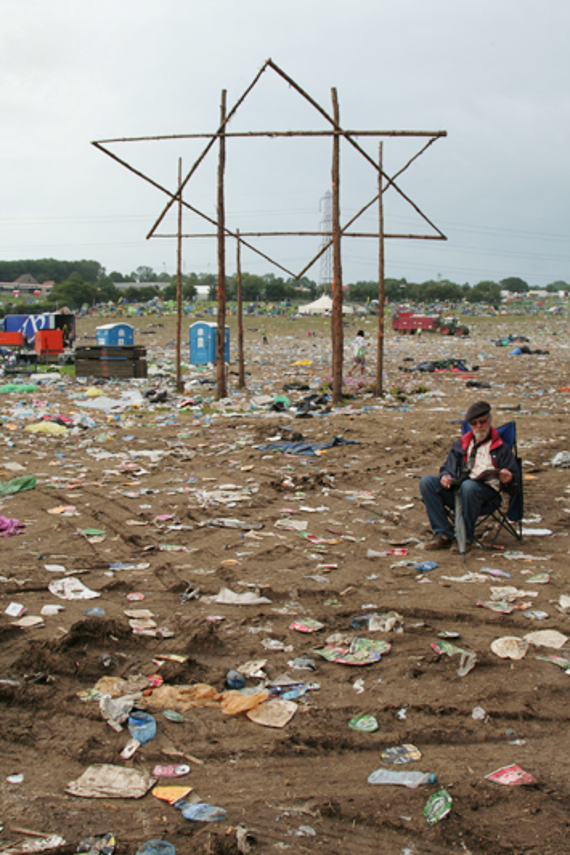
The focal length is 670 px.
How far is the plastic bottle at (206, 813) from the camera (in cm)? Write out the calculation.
Edge pixels: (181, 810), (226, 813)
Real size ~ 13.5 cm
Size in pixels = sqrt((226 - 181)**2 + (813 - 810)**2) = 45 px
Distance from the camera = focal length * real size / size in pixels = 670 * 13.5 / 45 = 201.0 cm
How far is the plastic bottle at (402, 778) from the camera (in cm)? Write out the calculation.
Edge pixels: (368, 776), (437, 781)
Real size ~ 21.8 cm
Size in pixels = sqrt((437 - 368)**2 + (781 - 776)**2) = 69 px
Distance from the camera = focal length * real size / size in pixels = 670 * 21.8 / 69 = 211.7 cm
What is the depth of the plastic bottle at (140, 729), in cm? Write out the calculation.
Edge pixels: (141, 710), (141, 744)
Real size ~ 12.2 cm
Size in pixels = 744 - 710 = 34 px
Distance from the camera = focal length * real size / size in pixels = 670 * 12.2 / 34 = 240.4 cm
